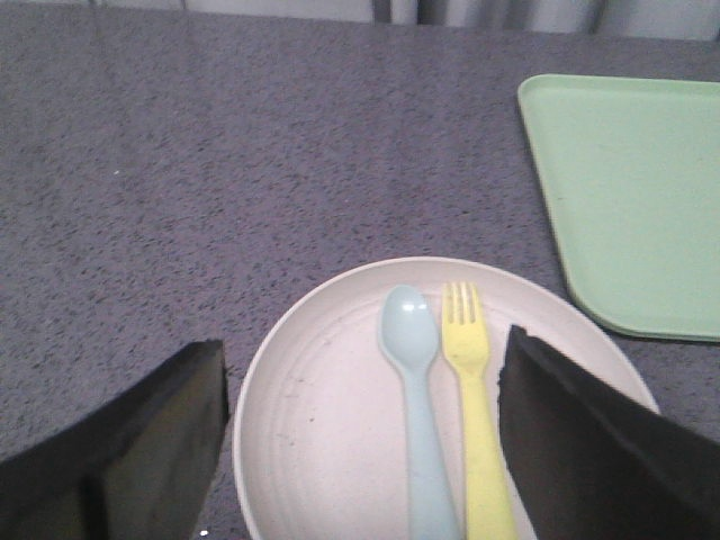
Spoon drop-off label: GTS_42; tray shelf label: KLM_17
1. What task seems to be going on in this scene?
Arranging or sorting tableware
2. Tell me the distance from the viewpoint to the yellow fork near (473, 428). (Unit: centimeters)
27.5 cm, roughly.
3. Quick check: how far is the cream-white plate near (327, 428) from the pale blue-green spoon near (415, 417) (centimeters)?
Somewhere around 4.5 cm.
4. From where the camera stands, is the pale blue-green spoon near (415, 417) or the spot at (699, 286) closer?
I'd say the pale blue-green spoon near (415, 417).
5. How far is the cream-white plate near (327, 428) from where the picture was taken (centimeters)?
28.2 cm.
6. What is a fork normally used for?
It is used for picking up and eating food.
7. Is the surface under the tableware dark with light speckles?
Yes, the surface is dark with light speckles.
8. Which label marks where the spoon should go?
GTS_42
